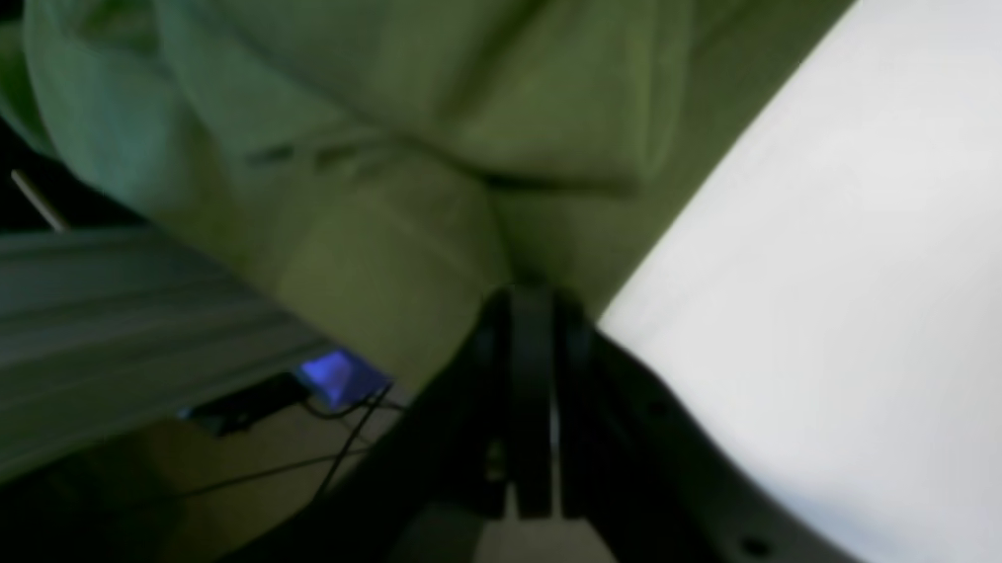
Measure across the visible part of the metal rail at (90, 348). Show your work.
Actual size ≈ 7.5 cm
Opposite edges: (44, 233), (124, 432)
Apparent size = sqrt((124 - 44)^2 + (432 - 233)^2) = 214 px
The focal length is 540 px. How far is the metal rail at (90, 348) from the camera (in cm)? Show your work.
Depth = focal length * actual size / apparent size = 540 * 7.5 / 214 = 18.9 cm
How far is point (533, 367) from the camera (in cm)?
9.1
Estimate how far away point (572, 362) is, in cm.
9.3
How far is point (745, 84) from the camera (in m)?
0.135
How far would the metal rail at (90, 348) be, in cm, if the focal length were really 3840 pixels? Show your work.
Depth = focal length * actual size / apparent size = 3840 * 7.5 / 214 = 134.6 cm
